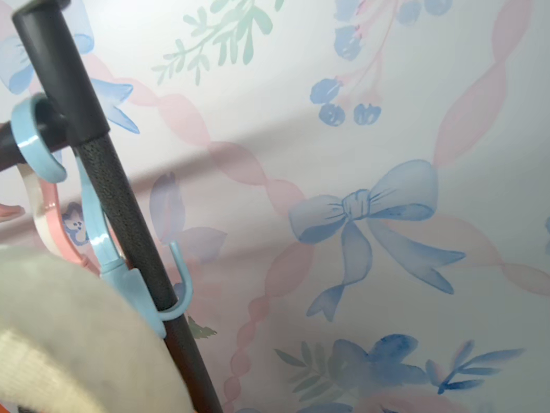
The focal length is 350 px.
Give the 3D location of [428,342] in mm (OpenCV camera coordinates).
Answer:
(177, 154, 457)

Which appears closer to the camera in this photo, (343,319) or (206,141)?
(206,141)

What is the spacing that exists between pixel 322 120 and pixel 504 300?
0.876 feet

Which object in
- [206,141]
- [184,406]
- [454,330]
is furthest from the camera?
[454,330]

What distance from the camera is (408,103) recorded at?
360 mm

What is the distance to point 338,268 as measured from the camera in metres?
0.43

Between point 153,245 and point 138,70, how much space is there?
0.870 ft

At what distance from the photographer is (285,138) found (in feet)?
1.24

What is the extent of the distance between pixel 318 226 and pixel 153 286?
0.894 feet

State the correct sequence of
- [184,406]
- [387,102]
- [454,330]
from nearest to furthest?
[184,406] < [387,102] < [454,330]

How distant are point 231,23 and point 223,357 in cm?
40.4

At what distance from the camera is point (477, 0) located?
1.076 feet

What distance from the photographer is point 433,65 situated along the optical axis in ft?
1.14

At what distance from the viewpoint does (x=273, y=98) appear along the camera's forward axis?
364mm

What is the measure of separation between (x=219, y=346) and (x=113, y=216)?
393 millimetres

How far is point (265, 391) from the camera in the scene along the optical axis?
0.52m

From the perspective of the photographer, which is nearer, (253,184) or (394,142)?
(394,142)

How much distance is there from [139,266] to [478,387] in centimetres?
47.6

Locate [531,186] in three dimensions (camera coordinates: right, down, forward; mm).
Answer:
(224, -14, 380)

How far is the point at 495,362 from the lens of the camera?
1.503ft

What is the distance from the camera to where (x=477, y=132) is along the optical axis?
0.36 meters

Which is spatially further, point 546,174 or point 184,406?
point 546,174

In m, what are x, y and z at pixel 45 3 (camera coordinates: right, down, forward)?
(-0.087, -0.072, 0.124)
